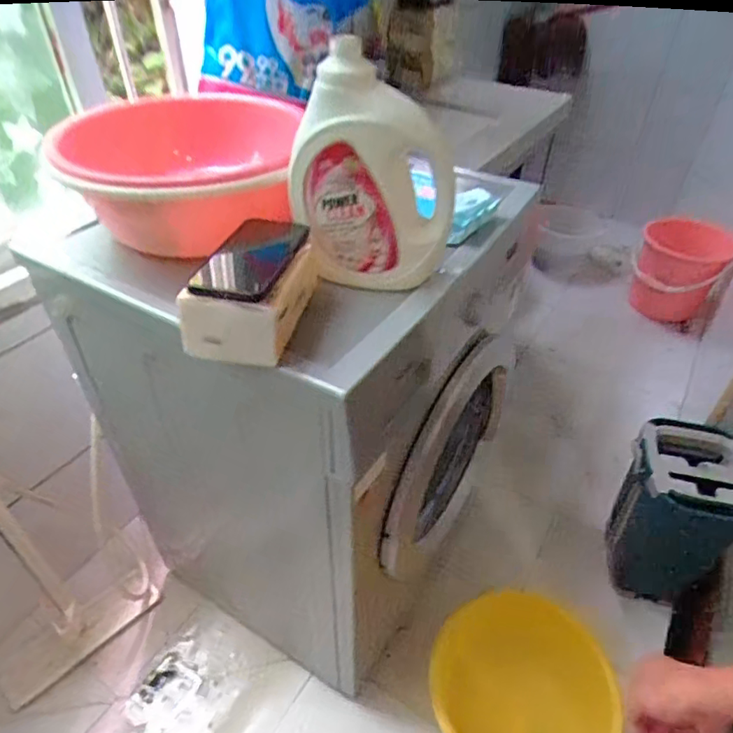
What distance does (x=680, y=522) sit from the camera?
99.6 centimetres

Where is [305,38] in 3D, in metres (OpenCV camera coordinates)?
(-0.094, -0.510, 0.829)

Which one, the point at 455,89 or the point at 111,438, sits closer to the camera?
the point at 111,438

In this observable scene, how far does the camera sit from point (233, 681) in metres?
1.10

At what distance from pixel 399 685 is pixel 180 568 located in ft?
1.81

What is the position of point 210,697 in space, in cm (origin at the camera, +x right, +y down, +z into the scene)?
(-31.7, 67.1, 108.1)

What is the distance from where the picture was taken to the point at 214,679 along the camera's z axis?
1.10m

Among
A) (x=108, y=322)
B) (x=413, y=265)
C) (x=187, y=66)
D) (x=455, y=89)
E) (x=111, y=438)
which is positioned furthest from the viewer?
(x=455, y=89)

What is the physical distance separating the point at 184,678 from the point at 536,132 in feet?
5.23

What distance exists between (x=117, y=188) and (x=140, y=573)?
948 mm

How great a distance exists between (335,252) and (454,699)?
0.83m

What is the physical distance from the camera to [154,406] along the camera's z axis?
0.87 meters

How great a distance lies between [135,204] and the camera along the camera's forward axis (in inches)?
24.72

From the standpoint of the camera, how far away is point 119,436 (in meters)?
0.96

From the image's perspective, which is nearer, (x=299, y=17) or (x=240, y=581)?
(x=299, y=17)

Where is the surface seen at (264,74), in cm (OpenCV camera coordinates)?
(-15.5, -44.5, 81.3)

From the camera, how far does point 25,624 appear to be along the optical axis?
1124 mm

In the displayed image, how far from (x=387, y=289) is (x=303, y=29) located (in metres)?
0.49

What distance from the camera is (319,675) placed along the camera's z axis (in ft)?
3.57

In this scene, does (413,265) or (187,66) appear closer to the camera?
(413,265)

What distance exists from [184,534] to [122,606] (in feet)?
0.69

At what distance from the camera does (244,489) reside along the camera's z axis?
1.03 m

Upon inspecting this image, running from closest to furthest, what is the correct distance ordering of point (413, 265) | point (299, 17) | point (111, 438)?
point (413, 265), point (299, 17), point (111, 438)
